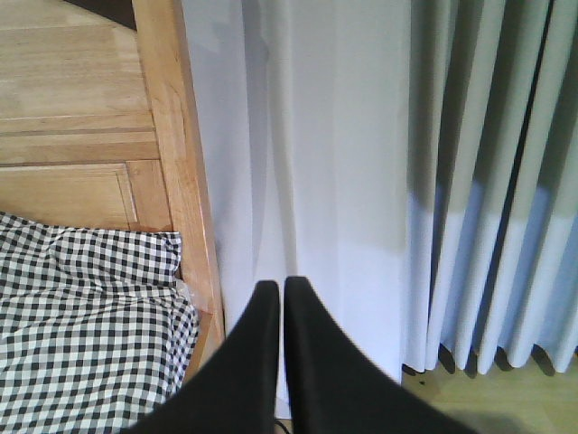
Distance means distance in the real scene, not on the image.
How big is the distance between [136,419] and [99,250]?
1.093ft

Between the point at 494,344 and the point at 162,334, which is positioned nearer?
the point at 162,334

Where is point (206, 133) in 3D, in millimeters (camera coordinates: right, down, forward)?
(-147, -131, 894)

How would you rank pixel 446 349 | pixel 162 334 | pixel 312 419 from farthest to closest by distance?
pixel 446 349 > pixel 162 334 > pixel 312 419

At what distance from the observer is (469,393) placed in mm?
1220

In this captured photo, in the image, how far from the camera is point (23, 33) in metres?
0.721

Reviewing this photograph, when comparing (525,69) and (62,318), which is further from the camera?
(525,69)

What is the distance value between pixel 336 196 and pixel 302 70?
0.266m

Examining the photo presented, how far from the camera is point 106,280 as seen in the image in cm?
81.1

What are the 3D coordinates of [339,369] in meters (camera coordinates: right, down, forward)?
(0.010, 0.029, 0.076)

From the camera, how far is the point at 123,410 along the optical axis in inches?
23.61

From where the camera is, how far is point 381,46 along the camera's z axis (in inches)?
31.86

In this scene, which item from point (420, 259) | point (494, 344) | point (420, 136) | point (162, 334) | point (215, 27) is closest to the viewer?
point (162, 334)

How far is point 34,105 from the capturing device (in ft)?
2.529

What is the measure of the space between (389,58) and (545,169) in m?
0.505

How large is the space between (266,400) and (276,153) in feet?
2.674

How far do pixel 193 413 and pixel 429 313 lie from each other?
3.958 feet

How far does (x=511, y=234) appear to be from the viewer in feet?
3.404

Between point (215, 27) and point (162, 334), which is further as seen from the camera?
point (215, 27)

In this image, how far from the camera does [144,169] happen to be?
0.811 metres

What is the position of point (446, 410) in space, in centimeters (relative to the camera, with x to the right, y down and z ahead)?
(43.4, 54.9, 117.9)

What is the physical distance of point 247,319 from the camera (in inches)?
3.70

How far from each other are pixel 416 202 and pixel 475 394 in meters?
0.592
